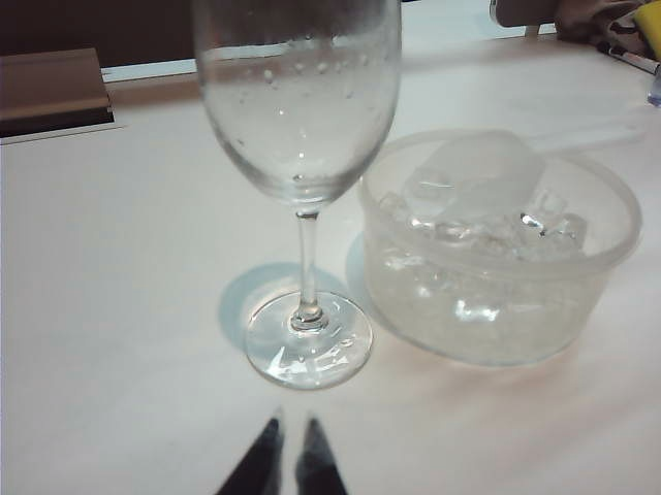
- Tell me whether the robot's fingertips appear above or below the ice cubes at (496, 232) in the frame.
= below
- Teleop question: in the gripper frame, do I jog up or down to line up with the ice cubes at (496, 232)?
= down
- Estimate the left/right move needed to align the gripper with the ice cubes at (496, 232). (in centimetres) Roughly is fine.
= right by 11
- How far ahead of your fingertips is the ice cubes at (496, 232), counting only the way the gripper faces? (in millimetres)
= 219
